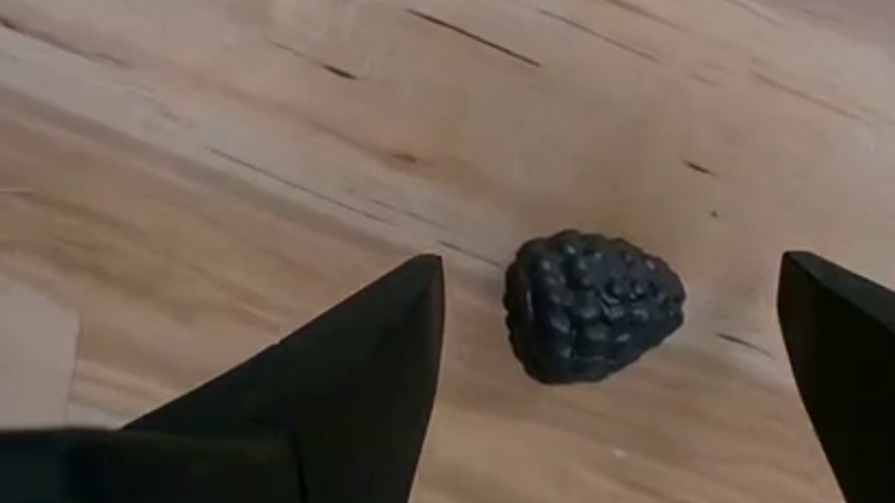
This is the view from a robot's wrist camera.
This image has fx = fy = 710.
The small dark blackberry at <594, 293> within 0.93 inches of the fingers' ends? Yes.
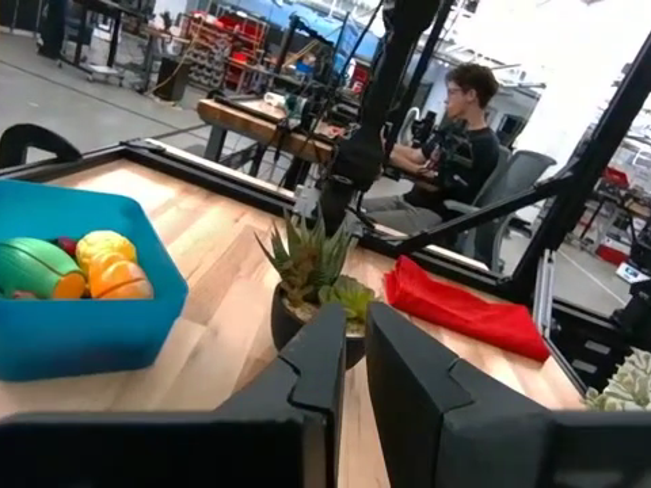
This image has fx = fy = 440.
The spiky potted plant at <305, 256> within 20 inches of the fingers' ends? Yes.
